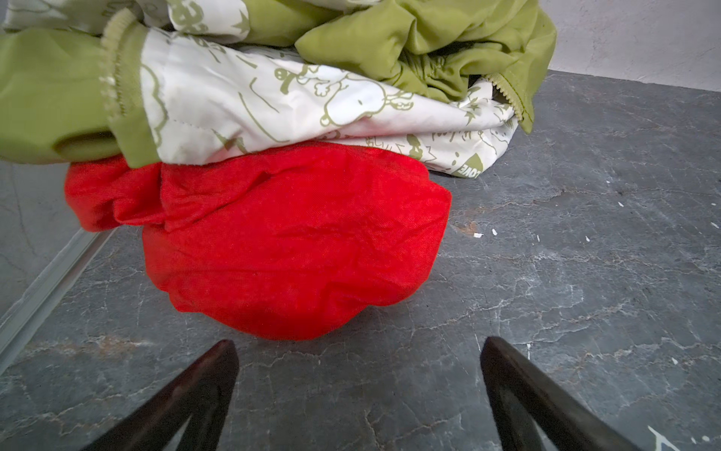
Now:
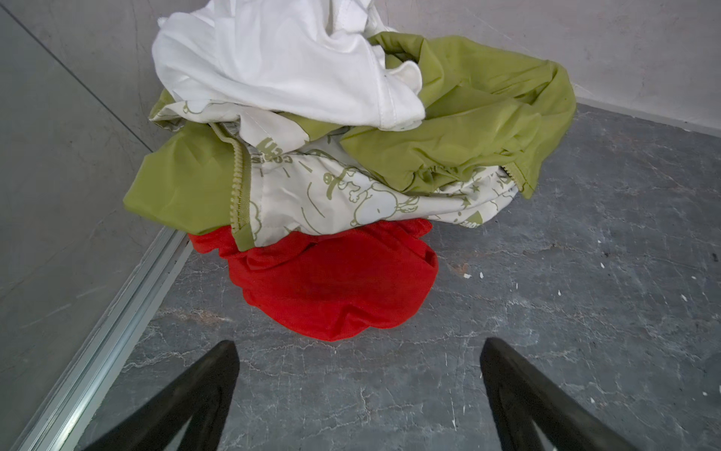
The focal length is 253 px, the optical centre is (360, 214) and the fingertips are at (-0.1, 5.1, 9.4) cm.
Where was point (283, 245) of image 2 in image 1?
[218, 178]
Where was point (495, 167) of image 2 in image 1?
[490, 87]
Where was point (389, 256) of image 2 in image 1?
[385, 179]
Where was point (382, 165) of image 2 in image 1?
[357, 40]
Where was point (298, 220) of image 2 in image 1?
[235, 111]
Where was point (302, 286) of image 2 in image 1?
[254, 243]
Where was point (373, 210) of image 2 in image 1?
[352, 102]
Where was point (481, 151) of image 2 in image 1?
[482, 19]
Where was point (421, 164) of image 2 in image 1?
[411, 23]
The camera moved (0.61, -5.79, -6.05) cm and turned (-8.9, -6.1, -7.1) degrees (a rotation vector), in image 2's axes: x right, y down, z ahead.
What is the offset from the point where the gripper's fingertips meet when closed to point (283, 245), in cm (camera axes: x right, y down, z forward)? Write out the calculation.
Same point in image 1: (218, 178)
Lens distortion: small
Corrected for the turn = (218, 178) rotated by (8.9, 6.1, 7.1) degrees = (255, 124)
Shift in y = 124 - 245 = -121 px
Pixels from centre = 124 - 214 = -90 px
Depth = (focal length · move down - pixels from centre · move ahead) / shift = (253 · (-5.79) - (-90) · (-6.05)) / (-121) = (-1464.87 - 544.5) / (-121) = -2009.37 / (-121) = 16.6 cm
Right of the camera = (x - centre x) · depth / focal length = (283 - 360) · 16.6 / 253 = -5.1 cm
Down from the camera = (y - centre y) · depth / focal length = (245 - 214) · 16.6 / 253 = 2.0 cm
Offset = (right, down, depth) - fingertips = (-5.1, 2.0, 16.6) - (-0.1, 5.1, 9.4) = (-5.0, -3.1, 7.2) cm
Would closing now pinch that exact spot? no
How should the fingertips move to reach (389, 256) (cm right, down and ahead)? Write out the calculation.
Same point in image 1: (385, 179)
Lens distortion: small
Corrected for the turn = (385, 179) rotated by (8.9, 6.1, 7.1) degrees = (421, 142)
Shift in y = 142 - 256 = -114 px
Pixels from centre = 142 - 214 = -72 px
Depth = (focal length · move down - pixels from centre · move ahead) / shift = (253 · (-5.79) - (-72) · (-6.05)) / (-114) = (-1464.87 - 435.6) / (-114) = -1900.47 / (-114) = 16.7 cm
Right of the camera ≈ 1.9 cm
Down from the camera ≈ 2.6 cm
Offset = (right, down, depth) - fingertips = (1.9, 2.6, 16.7) - (-0.1, 5.1, 9.4) = (2.0, -2.5, 7.3) cm
Would closing now pinch that exact spot? no
